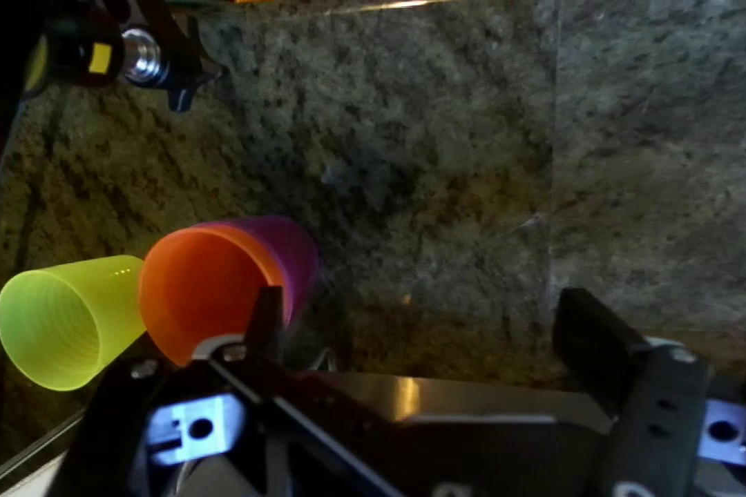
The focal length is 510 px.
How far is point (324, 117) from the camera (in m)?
0.31
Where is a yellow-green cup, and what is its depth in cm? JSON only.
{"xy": [68, 315], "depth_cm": 35.3}
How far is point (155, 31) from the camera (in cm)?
21.0
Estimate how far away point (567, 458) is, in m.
0.09
